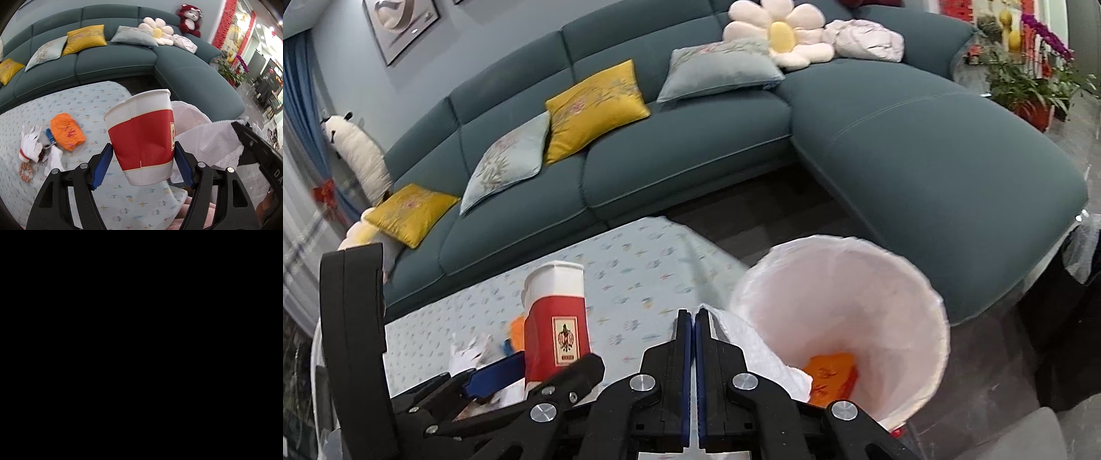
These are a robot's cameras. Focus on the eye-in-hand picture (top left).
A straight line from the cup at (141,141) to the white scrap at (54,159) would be 10.5 inches long.
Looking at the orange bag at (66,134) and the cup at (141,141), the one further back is the orange bag.
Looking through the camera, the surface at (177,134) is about 19.9 inches away.
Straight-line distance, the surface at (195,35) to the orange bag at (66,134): 77.2 inches.
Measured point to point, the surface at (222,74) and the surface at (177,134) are 61.5 inches apart.
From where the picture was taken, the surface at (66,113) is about 11.5 inches away.
